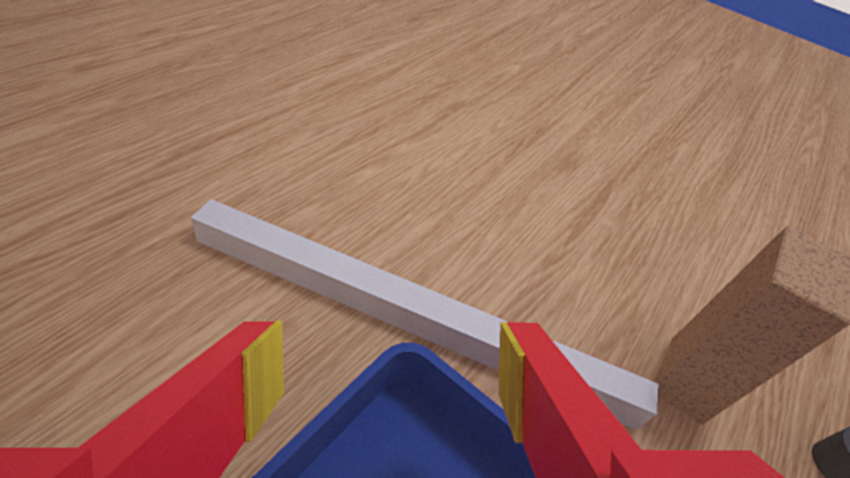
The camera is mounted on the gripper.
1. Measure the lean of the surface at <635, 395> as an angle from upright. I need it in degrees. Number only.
90
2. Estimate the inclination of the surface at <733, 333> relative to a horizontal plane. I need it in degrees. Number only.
90
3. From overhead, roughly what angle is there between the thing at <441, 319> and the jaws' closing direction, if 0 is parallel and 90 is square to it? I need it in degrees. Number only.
21
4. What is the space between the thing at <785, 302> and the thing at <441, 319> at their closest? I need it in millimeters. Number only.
8
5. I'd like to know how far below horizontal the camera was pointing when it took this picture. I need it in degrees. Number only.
47
